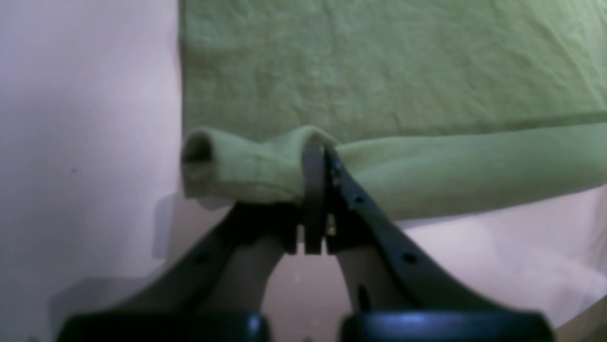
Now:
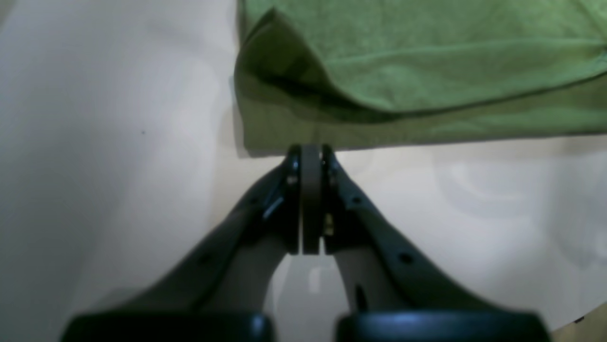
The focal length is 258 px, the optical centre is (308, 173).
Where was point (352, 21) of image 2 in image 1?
[307, 58]
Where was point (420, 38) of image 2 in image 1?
[375, 77]
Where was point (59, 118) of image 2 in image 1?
out of view
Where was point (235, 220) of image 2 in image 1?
on the gripper
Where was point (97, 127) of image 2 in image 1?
[23, 170]
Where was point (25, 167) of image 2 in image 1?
out of view
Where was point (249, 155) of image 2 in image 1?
[194, 199]
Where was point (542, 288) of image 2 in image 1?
hidden
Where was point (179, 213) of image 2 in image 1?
[115, 263]
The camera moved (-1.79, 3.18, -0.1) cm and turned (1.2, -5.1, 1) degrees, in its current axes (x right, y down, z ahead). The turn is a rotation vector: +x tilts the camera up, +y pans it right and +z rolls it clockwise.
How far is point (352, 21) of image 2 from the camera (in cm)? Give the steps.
Match in image 1: (307, 58)
Lens distortion: small
With the camera's turn undone = (307, 58) rotated by (-1.2, 5.1, -1) degrees = (328, 64)
Disparity in y = 64 - 21 = 43 px
Pixels from centre = 64 - 173 = -109 px
Depth = (focal length * move down - pixels from centre * move ahead) / disparity = (258 * 3.18 - (-109) * (-0.1)) / 43 = (820.44 - 10.9) / 43 = 809.54 / 43 = 18.8 cm
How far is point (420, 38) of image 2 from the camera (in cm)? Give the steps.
Match in image 1: (375, 77)
Lens distortion: small
With the camera's turn undone = (375, 77) rotated by (-1.2, 5.1, -1) degrees = (398, 79)
Disparity in y = 79 - 38 = 41 px
Pixels from centre = 79 - 173 = -94 px
Depth = (focal length * move down - pixels from centre * move ahead) / disparity = (258 * 3.18 - (-94) * (-0.1)) / 41 = (820.44 - 9.4) / 41 = 811.04 / 41 = 19.8 cm
